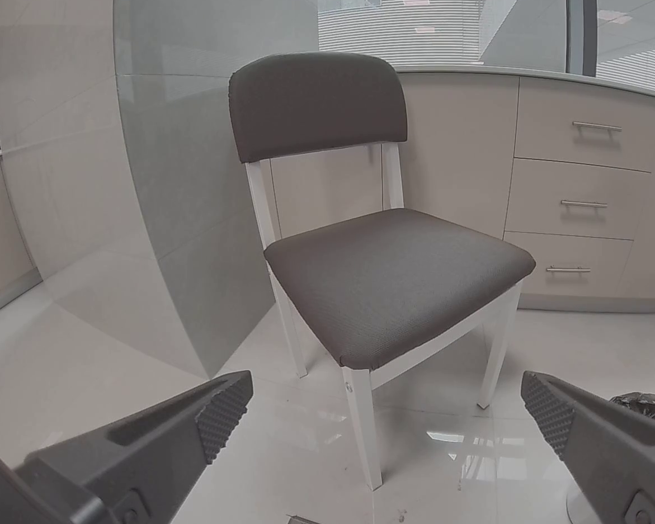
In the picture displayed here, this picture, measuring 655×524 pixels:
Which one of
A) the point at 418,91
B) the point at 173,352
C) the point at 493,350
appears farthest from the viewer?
the point at 173,352

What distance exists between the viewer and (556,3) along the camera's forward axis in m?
0.69

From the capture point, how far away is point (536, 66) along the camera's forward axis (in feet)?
2.83

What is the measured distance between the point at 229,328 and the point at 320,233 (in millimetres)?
512

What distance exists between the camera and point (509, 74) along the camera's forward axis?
0.55m

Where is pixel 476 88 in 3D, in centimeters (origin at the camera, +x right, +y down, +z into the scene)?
(37.4, -45.1, 60.8)

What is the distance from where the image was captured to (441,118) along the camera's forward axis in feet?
2.23

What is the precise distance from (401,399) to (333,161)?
0.71 metres

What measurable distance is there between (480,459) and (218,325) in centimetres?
77.4

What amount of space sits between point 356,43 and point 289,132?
987mm

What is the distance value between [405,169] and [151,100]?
2.195 feet

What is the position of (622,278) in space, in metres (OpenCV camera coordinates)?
(0.969, 0.082, 0.662)

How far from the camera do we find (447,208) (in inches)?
31.45

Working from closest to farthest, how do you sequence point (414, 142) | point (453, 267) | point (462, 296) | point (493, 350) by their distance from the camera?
point (462, 296)
point (453, 267)
point (493, 350)
point (414, 142)

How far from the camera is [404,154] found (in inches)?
30.27

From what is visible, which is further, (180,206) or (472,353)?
(472,353)

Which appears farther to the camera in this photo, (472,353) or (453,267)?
(472,353)

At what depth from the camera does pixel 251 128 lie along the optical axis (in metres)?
0.49

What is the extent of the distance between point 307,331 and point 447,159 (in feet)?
2.34

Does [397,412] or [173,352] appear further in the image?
[173,352]

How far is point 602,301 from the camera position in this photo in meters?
0.77

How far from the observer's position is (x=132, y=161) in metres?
0.53

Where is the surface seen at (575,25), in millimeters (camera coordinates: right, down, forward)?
(968, -959, 665)
